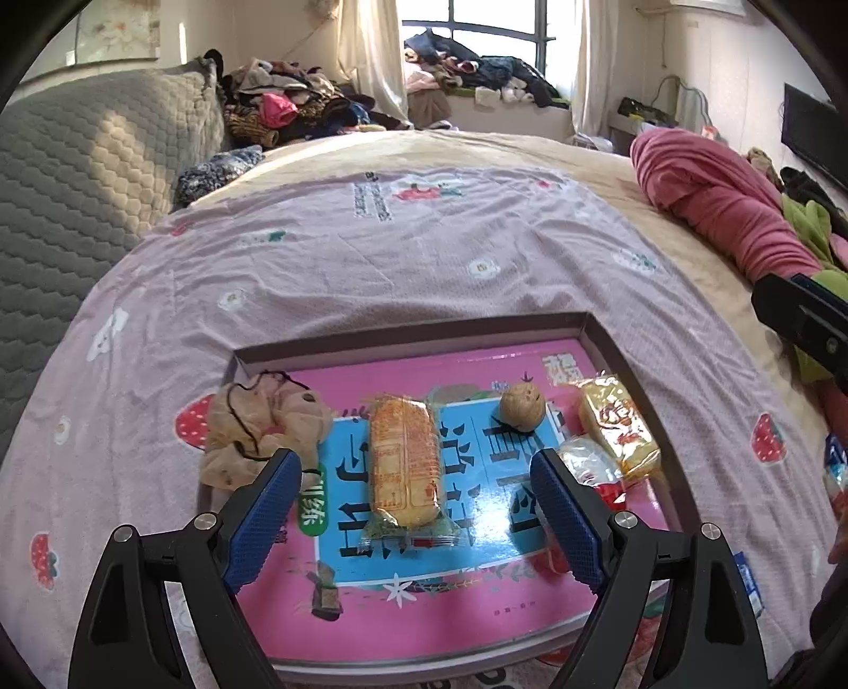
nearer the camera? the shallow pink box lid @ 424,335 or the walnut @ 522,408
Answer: The walnut, it seems.
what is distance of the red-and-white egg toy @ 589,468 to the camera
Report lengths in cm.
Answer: 14.9 centimetres from the camera.
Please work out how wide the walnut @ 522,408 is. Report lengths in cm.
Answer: The walnut @ 522,408: about 3.3 centimetres.
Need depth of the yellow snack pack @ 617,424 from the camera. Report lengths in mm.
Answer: I'd estimate 187 millimetres.
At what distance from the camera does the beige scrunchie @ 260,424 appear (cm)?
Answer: Estimated at 16.3 centimetres.
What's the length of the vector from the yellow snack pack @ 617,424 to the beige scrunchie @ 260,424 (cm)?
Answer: They're about 22.1 centimetres apart.
